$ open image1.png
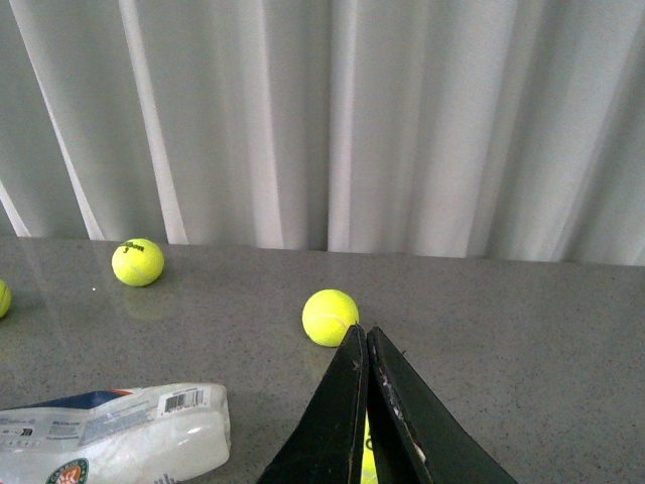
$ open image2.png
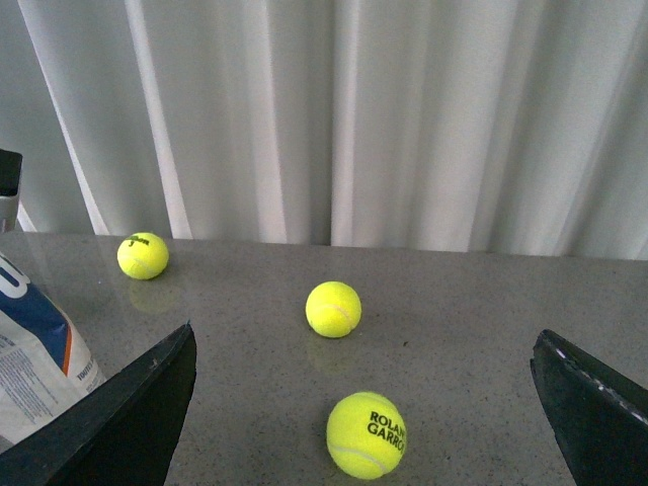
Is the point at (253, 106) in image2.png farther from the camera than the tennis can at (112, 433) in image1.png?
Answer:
yes
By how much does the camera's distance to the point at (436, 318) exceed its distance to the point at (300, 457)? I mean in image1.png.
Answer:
18.9 inches
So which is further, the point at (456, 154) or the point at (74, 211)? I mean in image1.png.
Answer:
the point at (74, 211)
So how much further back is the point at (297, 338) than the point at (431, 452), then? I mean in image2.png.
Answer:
5.2 inches
